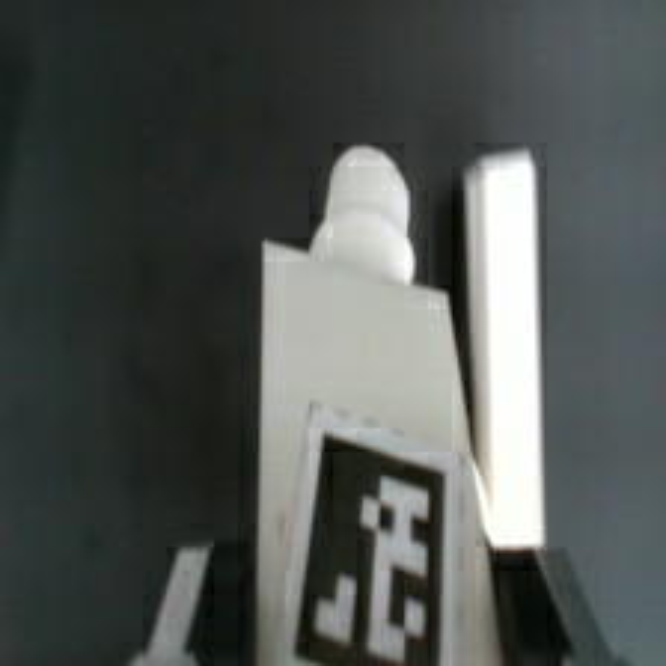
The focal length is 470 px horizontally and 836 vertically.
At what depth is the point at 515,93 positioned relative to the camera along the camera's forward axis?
23.2 centimetres

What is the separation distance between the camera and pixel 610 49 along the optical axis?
9.11 inches

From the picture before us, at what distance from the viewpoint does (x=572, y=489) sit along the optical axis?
0.238m

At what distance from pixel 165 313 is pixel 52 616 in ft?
0.349

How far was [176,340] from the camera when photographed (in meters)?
0.236

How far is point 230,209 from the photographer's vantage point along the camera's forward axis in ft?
0.767

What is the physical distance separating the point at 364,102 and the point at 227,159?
0.070 metres

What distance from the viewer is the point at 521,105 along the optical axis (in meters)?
0.232

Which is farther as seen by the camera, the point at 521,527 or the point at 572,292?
the point at 572,292

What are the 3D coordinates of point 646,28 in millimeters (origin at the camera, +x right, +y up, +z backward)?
(152, 83, -231)

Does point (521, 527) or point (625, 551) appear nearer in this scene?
point (521, 527)

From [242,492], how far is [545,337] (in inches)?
6.25

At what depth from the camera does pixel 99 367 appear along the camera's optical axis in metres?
0.237

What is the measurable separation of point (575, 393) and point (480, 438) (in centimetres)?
5.5

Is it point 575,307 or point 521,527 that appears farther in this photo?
point 575,307

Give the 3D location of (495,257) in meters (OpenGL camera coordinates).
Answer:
(0.068, 0.017, -0.204)

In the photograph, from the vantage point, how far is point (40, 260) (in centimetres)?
23.5

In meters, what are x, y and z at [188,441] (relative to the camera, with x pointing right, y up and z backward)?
(-0.075, -0.032, -0.238)

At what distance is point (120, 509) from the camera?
0.239 meters

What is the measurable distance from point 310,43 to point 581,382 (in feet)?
0.542

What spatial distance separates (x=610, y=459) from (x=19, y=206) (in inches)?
12.02
